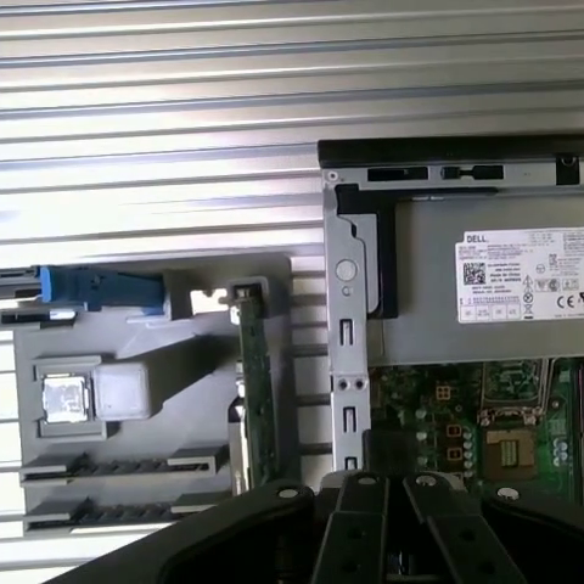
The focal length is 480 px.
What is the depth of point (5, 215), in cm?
37.7
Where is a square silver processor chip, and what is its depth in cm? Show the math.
Location: (66, 392)
Endpoints: (66, 376), (66, 421)
Size in pixels = 421 - 376 = 45 px
Physical size ≈ 3.4 cm
Distance from the camera = focal length · physical size / size in pixels = 480 · 3.4 / 45 = 36.3 cm
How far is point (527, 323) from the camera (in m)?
0.224
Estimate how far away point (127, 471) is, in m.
0.360
